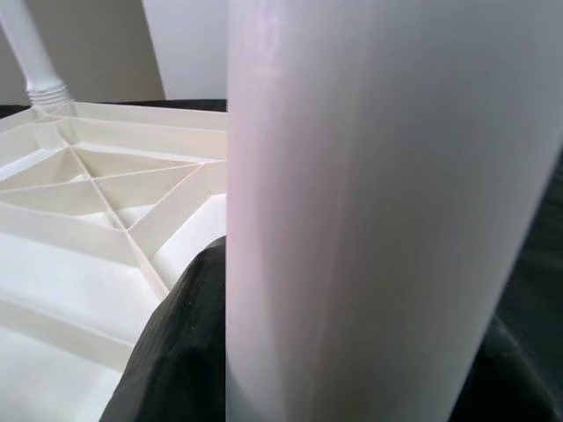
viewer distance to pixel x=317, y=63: 4.7cm
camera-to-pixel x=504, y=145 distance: 5.0cm
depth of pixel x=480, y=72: 4.7cm
